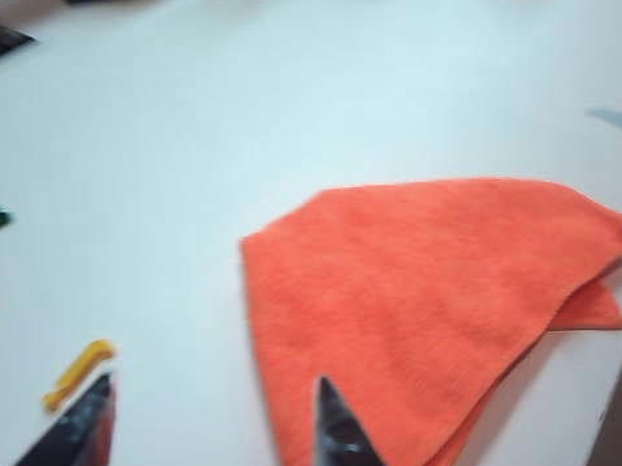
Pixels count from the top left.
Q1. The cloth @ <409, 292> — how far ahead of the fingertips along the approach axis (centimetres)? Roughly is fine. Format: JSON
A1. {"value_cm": 17}

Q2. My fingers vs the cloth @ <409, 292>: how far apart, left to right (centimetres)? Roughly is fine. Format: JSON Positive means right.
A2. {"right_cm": 8}

